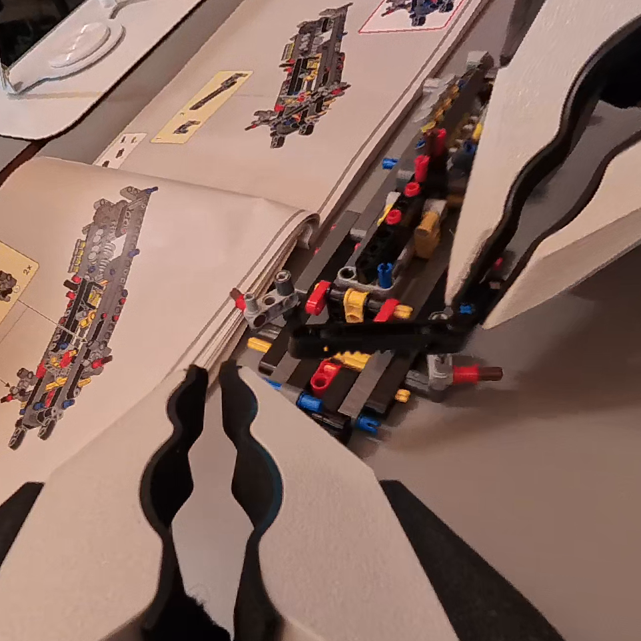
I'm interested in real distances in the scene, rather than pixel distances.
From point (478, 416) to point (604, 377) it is 4 centimeters.
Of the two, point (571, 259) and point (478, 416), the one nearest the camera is point (571, 259).
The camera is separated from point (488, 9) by 39 centimeters.
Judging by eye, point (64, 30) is 57 centimeters from the camera.
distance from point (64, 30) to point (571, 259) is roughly 58 centimeters
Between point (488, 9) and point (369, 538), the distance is 38 centimeters.
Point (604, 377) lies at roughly 21 centimeters from the camera.
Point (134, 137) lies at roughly 39 centimeters from the camera.
